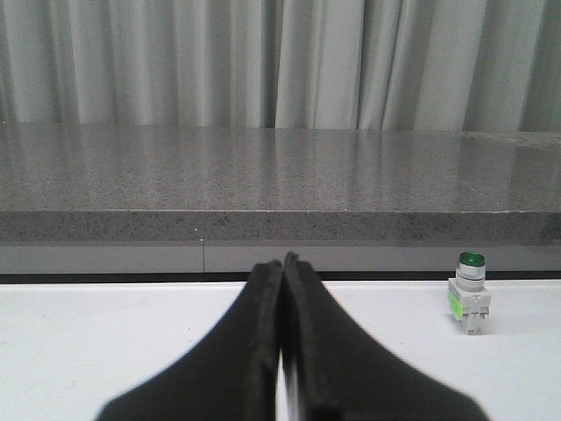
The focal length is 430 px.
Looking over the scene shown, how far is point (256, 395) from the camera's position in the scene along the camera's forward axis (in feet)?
0.205

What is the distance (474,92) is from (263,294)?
1.214 metres

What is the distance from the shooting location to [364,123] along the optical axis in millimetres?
1147

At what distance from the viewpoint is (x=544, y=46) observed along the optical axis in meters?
1.133

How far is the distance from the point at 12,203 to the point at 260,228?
0.980ft

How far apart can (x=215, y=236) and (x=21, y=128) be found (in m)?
0.787

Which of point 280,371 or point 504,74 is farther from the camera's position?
point 504,74

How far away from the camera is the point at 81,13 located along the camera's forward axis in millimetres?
1033

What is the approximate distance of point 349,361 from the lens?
7.0cm

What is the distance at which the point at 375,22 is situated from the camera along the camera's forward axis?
1.068 m

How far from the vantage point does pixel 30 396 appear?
35.6 centimetres

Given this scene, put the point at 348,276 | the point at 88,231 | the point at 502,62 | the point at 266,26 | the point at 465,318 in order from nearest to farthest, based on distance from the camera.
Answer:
the point at 465,318 → the point at 88,231 → the point at 348,276 → the point at 266,26 → the point at 502,62

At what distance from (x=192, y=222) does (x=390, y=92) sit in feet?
2.568

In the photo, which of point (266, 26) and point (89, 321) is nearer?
point (89, 321)

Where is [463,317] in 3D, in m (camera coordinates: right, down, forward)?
(0.188, 0.131, 0.447)

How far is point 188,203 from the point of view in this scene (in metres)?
0.536

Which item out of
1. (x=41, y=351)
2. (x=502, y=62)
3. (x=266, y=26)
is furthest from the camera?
(x=502, y=62)

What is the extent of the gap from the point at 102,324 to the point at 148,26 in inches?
32.10

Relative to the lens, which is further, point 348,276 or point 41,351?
point 348,276

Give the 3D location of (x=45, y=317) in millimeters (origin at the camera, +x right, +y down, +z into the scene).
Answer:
(-251, 135, 461)

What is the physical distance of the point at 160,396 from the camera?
61mm

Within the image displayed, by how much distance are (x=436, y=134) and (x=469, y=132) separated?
11.6 cm

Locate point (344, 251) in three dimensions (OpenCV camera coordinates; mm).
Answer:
(79, 76, 542)
